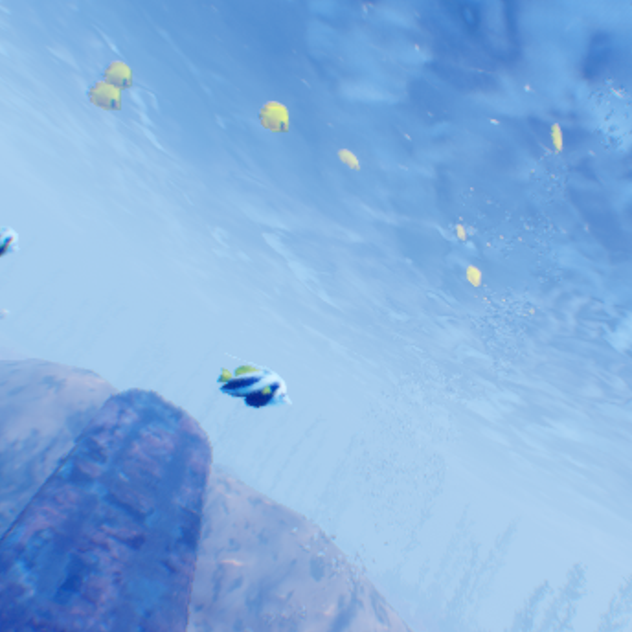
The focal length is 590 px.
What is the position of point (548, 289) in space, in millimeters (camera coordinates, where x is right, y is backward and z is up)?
(7564, -18043, 868)

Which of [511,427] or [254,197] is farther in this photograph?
[511,427]

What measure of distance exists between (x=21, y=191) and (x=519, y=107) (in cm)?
8230

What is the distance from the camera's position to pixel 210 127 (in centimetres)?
2376

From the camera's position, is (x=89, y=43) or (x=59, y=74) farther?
(x=59, y=74)

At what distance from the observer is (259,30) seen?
15.7 metres

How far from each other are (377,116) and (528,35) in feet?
19.2

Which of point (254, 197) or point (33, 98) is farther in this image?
point (33, 98)

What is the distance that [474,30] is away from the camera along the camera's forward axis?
11.0 metres

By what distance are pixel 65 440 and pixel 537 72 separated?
437 inches

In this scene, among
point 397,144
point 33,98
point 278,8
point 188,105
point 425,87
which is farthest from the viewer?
point 33,98

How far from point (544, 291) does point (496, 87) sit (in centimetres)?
840

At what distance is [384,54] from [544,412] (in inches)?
893

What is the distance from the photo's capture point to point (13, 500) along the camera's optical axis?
33.7ft

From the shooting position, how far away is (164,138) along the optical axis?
1116 inches

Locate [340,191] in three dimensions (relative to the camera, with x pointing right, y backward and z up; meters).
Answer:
(1.04, -21.45, 4.52)

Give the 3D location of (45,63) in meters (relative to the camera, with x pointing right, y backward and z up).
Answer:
(-12.07, -29.28, 11.61)

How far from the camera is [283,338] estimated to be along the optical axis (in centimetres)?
6189

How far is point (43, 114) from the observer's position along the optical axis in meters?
38.3

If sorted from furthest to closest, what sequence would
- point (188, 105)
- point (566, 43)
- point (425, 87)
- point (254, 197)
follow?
point (254, 197), point (188, 105), point (425, 87), point (566, 43)

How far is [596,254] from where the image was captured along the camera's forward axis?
14.8 metres

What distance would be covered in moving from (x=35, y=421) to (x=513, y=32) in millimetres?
11156

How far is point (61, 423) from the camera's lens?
37.8 ft
